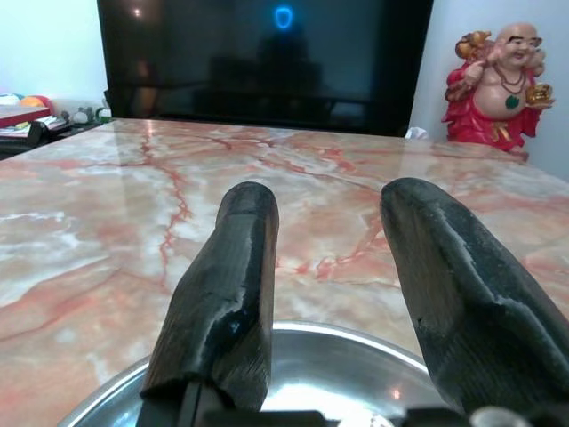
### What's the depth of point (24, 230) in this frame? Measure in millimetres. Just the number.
335

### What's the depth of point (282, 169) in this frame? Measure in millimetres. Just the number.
547

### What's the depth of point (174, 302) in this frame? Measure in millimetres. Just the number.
65

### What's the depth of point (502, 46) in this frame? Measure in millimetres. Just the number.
1143

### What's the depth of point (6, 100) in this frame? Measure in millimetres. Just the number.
1431

